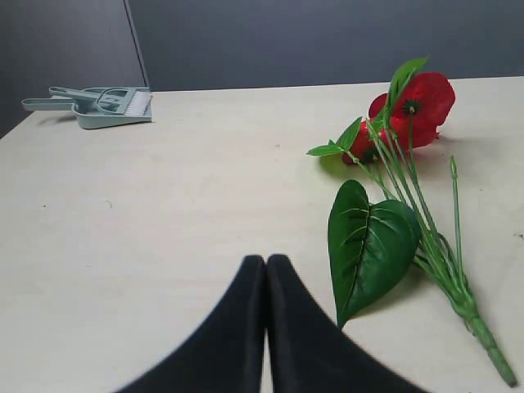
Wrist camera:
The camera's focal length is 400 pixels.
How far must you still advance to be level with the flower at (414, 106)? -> 33.9 cm ahead.
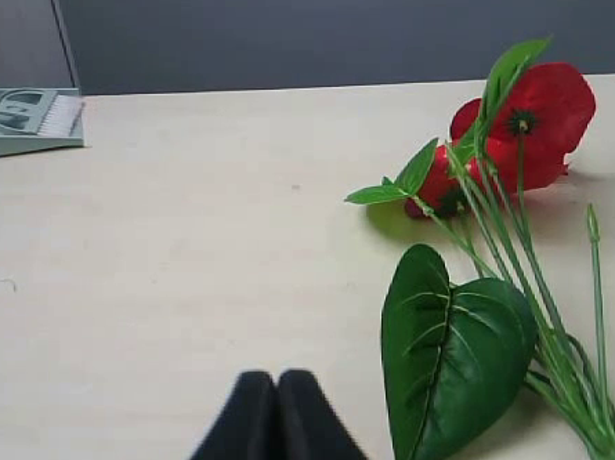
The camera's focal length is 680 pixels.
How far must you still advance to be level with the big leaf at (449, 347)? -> 17.6 cm ahead.
